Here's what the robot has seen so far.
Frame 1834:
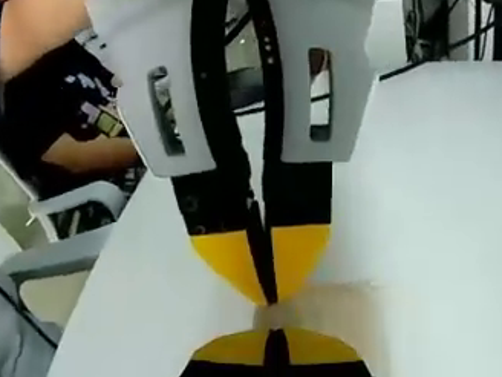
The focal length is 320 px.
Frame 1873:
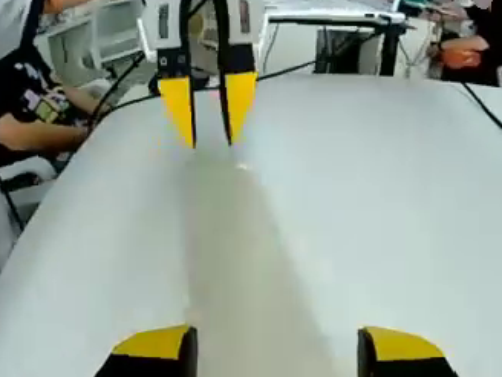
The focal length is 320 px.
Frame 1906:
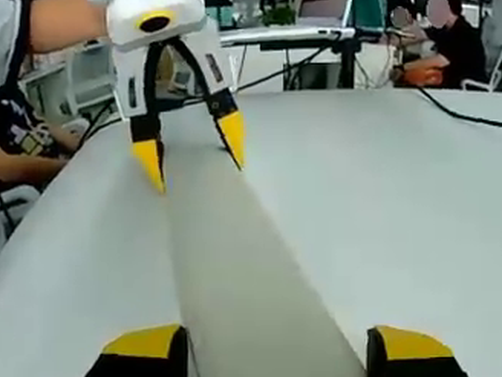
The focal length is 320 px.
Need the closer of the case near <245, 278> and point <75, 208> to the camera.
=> The case near <245, 278>
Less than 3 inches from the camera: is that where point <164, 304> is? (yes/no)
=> No
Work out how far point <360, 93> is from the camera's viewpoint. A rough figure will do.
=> 23 inches
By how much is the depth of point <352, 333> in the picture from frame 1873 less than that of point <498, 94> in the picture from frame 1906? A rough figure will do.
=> 19 inches
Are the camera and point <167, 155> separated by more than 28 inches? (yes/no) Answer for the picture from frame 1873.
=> No
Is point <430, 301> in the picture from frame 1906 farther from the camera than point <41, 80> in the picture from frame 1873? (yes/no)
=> No
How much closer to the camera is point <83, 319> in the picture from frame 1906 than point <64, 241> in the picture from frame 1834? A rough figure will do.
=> 10 inches
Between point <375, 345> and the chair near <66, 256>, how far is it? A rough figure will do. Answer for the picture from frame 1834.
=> 15 inches
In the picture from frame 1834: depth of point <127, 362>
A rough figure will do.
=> 6 inches
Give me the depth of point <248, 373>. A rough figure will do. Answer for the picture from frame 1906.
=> 4 inches
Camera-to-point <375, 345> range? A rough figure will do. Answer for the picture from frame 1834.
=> 5 inches
